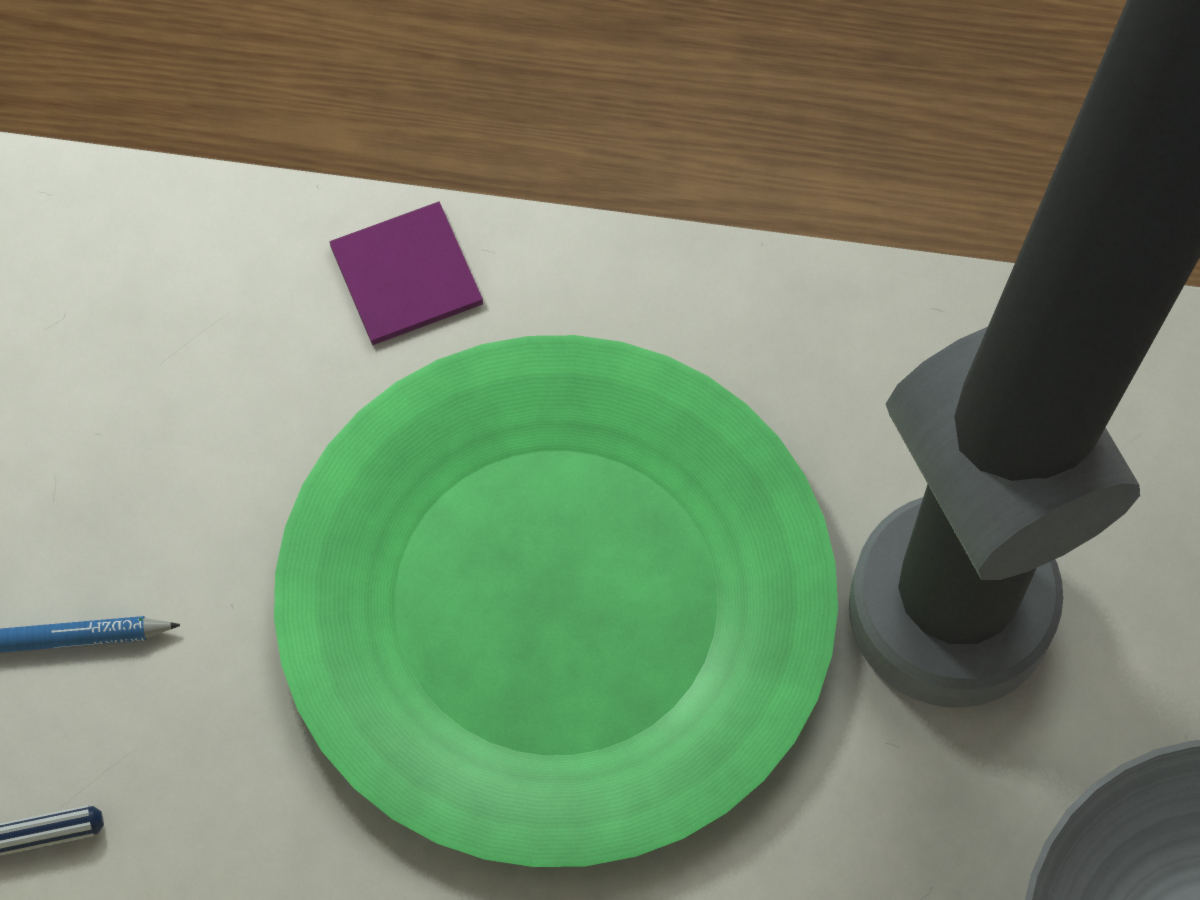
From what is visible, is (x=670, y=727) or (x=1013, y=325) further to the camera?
(x=670, y=727)

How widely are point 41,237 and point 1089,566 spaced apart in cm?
53.8

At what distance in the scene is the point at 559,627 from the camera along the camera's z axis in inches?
50.51

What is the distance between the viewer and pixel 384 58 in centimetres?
216.3

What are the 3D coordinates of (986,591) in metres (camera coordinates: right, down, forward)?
(0.167, 0.061, 1.182)

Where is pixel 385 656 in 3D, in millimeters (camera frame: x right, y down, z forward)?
(-100, 96, 1274)

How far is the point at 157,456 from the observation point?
1319mm

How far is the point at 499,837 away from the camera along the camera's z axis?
4.045ft

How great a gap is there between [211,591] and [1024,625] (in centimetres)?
37.9

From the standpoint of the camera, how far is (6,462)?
1317mm

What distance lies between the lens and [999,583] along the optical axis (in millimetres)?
1173

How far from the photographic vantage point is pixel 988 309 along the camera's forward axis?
1352 mm

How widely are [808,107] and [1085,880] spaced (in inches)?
40.69

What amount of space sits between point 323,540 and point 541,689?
0.12 m

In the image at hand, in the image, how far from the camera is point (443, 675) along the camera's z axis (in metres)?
1.27

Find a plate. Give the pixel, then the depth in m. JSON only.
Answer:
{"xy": [555, 601], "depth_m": 1.288}

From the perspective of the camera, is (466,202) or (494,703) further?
(466,202)

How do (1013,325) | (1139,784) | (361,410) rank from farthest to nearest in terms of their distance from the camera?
(361,410), (1139,784), (1013,325)
